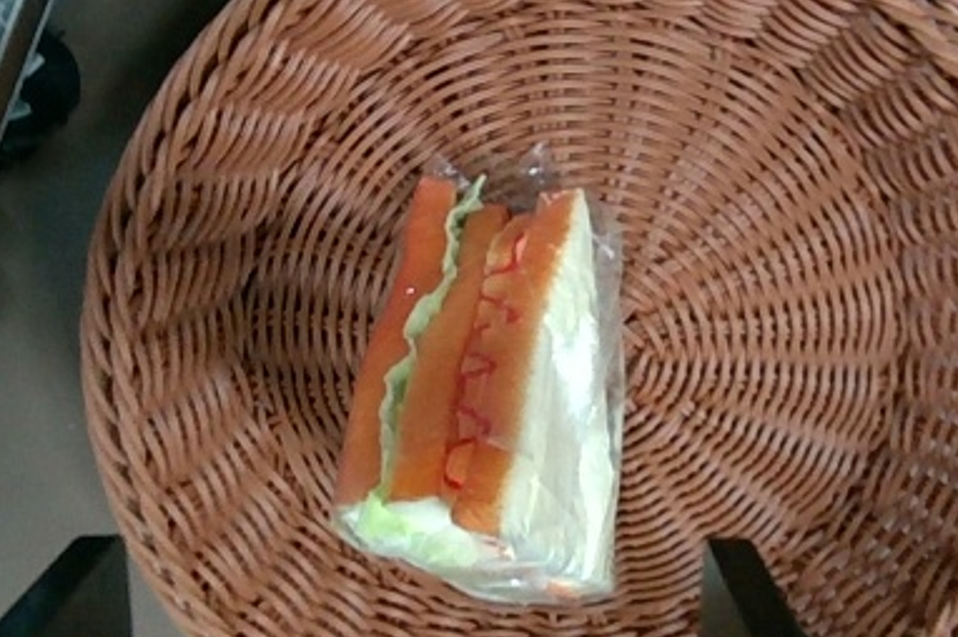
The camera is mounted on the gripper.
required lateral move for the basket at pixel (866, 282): right
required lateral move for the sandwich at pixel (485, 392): right
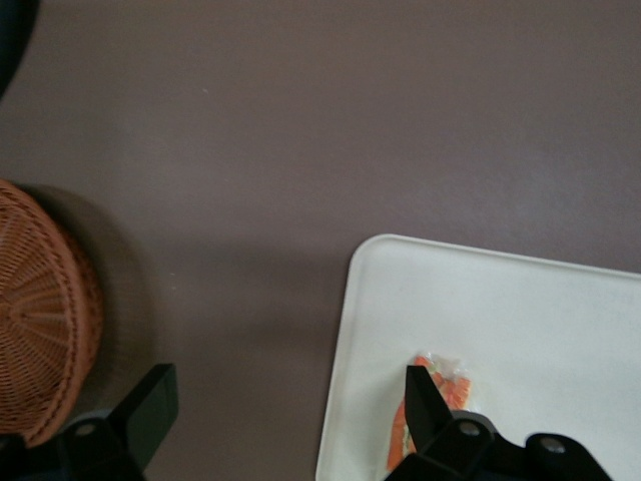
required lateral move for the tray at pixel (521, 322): right
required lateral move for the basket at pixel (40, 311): left
